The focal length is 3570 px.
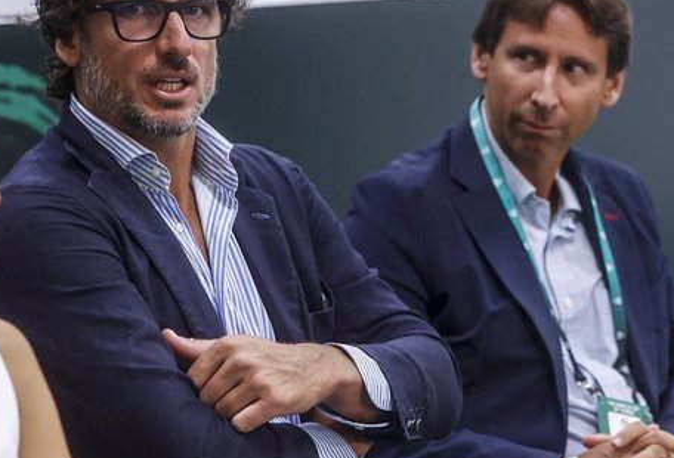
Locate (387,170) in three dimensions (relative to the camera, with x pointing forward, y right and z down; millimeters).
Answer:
(5850, 84, -96)

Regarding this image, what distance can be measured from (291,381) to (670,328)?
1.94 meters

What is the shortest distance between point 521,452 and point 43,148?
1.13 metres

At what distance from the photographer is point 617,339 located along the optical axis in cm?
590

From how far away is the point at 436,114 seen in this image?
25.2 ft

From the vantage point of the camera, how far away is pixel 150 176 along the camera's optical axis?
461 cm

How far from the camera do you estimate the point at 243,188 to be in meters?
4.87

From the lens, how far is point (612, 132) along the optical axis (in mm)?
8394

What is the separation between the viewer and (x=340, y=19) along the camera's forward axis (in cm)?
718

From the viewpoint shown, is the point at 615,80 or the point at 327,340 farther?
the point at 615,80

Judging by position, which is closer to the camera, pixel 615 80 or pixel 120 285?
pixel 120 285

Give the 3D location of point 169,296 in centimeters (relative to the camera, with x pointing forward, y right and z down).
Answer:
(447, -21, 8)

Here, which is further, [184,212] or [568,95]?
[568,95]

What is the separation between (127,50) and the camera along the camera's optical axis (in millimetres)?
4643

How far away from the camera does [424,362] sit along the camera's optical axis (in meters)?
4.77

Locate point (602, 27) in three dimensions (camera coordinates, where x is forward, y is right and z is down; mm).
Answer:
(5949, 442, -336)

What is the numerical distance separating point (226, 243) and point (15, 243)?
439 millimetres

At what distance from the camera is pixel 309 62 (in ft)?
23.3

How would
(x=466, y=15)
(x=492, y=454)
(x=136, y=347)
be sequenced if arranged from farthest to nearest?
(x=466, y=15) > (x=492, y=454) > (x=136, y=347)

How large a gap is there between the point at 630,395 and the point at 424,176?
0.50 metres

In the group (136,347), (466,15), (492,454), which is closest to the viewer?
(136,347)

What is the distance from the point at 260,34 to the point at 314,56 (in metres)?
0.31

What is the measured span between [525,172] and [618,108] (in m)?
2.50
